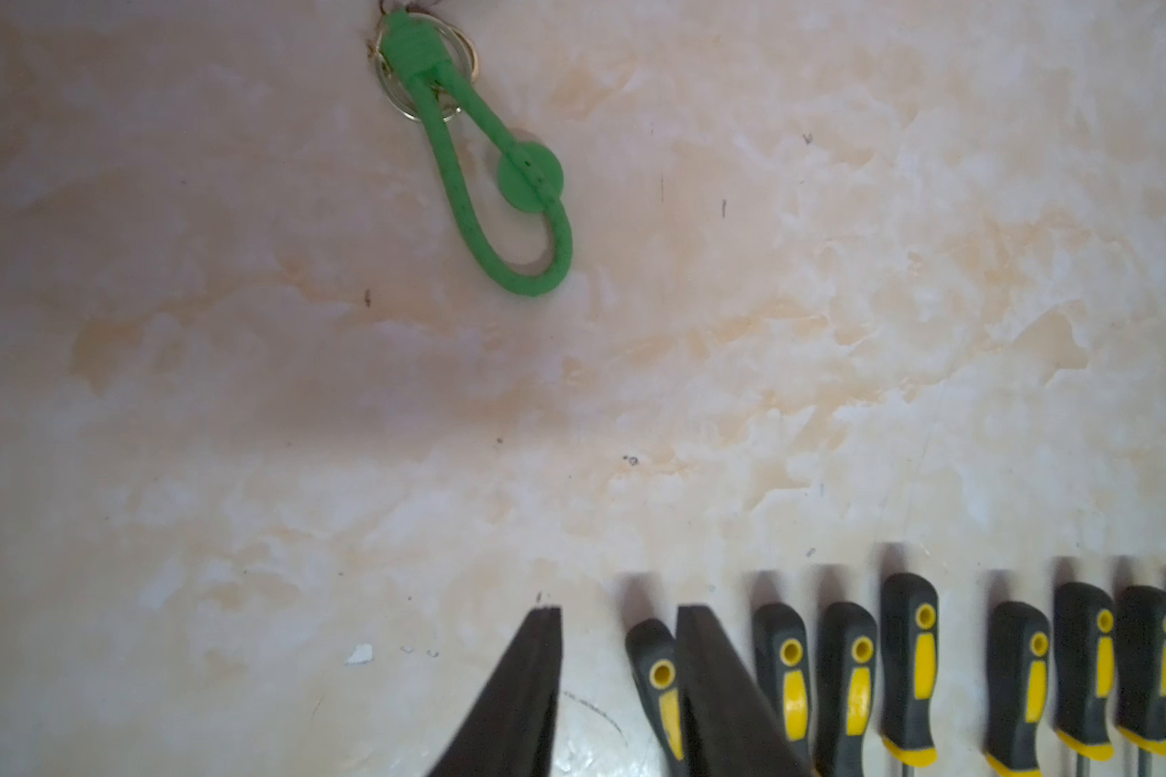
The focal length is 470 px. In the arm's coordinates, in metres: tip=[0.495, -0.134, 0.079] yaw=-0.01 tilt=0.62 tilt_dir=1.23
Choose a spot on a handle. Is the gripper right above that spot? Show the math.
Handle: at (847, 634)
Going straight down, the gripper lands at: (572, 547)
Gap right in the image: about 0.094 m
Gap up in the image: about -0.030 m
Image right, in the arm's axes = (cos(yaw), sin(yaw)) = (cos(-0.01), sin(-0.01)) = (1.000, -0.010)
Image up, in the arm's axes = (-sin(yaw), cos(yaw)) = (0.010, 1.000)
Move = gap right * image right + gap up * image up = 0.094 * (1.000, -0.010) + (-0.030) * (0.010, 1.000) = (0.094, -0.031) m
Goal = tip + move = (0.495, -0.134) + (0.094, -0.031) = (0.589, -0.165) m
Distance to move = sqrt(0.094^2 + (-0.031)^2) = 0.099 m
Lined up (within 0.02 m)? 0.099 >= 0.02, so no
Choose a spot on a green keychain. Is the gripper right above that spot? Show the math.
Green keychain: at (411, 51)
Going straight down, the gripper lands at: (572, 547)
Gap right in the image: about -0.054 m
Gap up in the image: about 0.147 m
Image right, in the arm's axes = (cos(yaw), sin(yaw)) = (cos(-0.01), sin(-0.01)) = (1.000, -0.010)
Image up, in the arm's axes = (-sin(yaw), cos(yaw)) = (0.010, 1.000)
Move = gap right * image right + gap up * image up = -0.054 * (1.000, -0.010) + 0.147 * (0.010, 1.000) = (-0.053, 0.148) m
Goal = tip + move = (0.495, -0.134) + (-0.053, 0.148) = (0.442, 0.014) m
Distance to move = sqrt((-0.053)^2 + 0.148^2) = 0.157 m
Lined up (within 0.02 m)? 0.157 >= 0.02, so no
